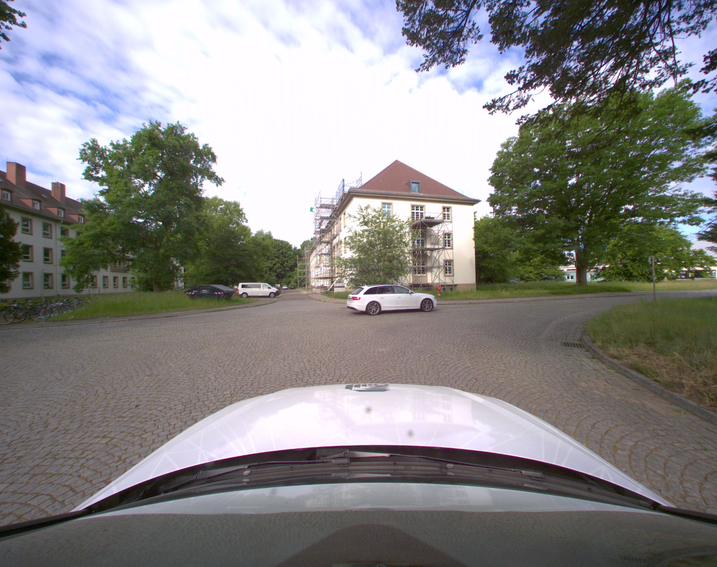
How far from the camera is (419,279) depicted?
33.8 m

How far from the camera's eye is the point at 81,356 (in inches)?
241

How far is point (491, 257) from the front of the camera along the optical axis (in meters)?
44.1

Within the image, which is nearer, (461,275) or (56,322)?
(56,322)

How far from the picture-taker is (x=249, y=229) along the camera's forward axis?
190 ft

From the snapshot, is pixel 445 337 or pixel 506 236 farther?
pixel 506 236

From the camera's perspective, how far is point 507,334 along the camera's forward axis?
7.63 meters

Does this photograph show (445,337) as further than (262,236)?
No

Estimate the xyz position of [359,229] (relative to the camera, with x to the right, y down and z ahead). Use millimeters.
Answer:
(-526, -6179, 31873)

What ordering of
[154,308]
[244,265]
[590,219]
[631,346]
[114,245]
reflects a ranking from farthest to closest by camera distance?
1. [244,265]
2. [114,245]
3. [590,219]
4. [154,308]
5. [631,346]

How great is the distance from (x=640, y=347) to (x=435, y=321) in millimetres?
5605

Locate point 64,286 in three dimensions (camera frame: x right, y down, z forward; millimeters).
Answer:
(-45114, 681, 40475)

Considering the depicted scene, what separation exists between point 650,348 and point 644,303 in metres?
9.48

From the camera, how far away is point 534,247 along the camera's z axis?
2222 cm

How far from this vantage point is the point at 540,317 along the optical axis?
10.9 m

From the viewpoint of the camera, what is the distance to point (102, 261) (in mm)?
29177

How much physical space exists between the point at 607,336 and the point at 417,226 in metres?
28.5

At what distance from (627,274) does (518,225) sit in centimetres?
3658

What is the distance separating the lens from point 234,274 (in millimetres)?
51459

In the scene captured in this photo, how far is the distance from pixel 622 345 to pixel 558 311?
8546 millimetres

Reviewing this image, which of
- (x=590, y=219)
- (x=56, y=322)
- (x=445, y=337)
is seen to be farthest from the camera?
(x=590, y=219)

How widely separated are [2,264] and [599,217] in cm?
5016

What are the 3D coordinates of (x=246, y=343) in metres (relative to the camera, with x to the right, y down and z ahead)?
(-3.04, 1.59, 7.00)
